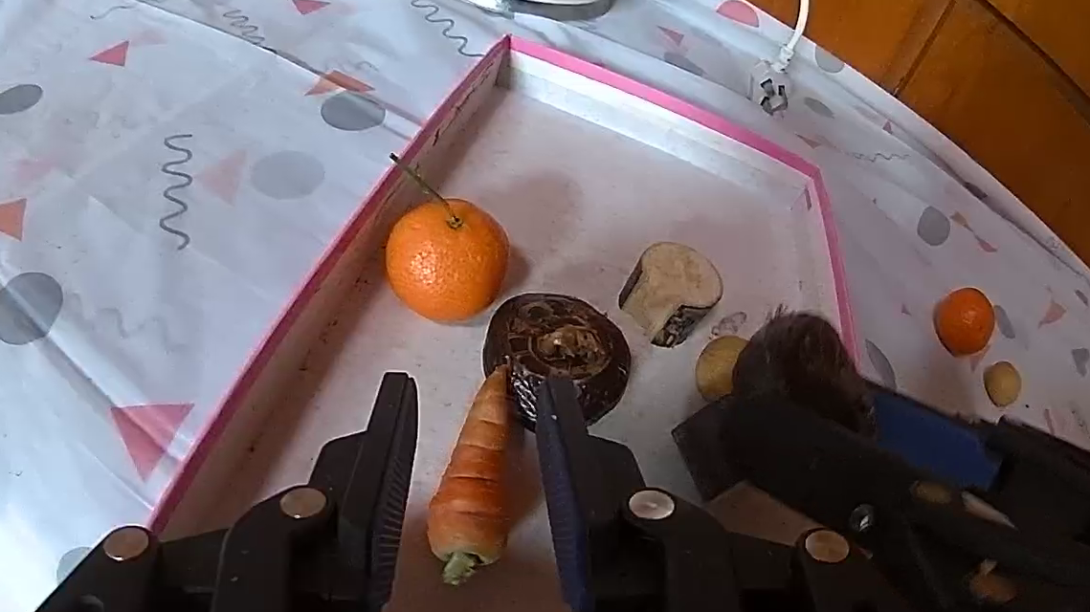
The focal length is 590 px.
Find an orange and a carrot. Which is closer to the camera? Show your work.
Orange: at (449, 252), depth ~ 17.8 cm
Carrot: at (465, 524), depth ~ 12.6 cm
Comparison: 12.6 < 17.8
Closer to the camera: carrot
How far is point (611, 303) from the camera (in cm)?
21.9
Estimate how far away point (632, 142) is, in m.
0.30
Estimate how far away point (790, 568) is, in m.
0.06
